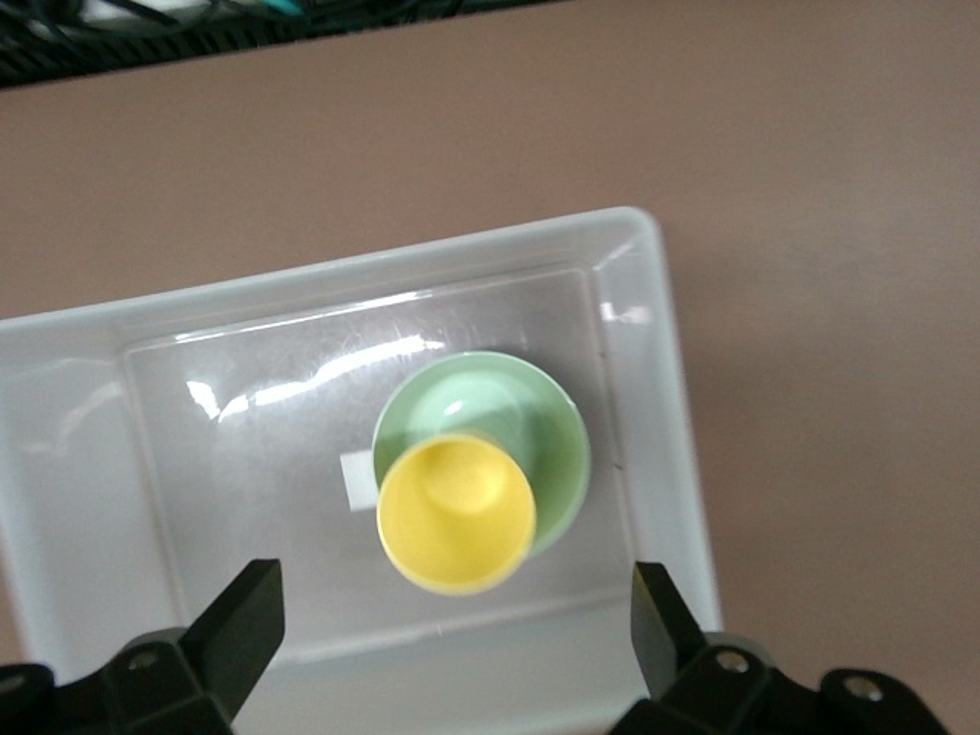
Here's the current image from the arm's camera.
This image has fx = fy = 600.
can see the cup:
Yes
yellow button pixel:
Not in frame
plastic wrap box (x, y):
Can't see any plastic wrap box
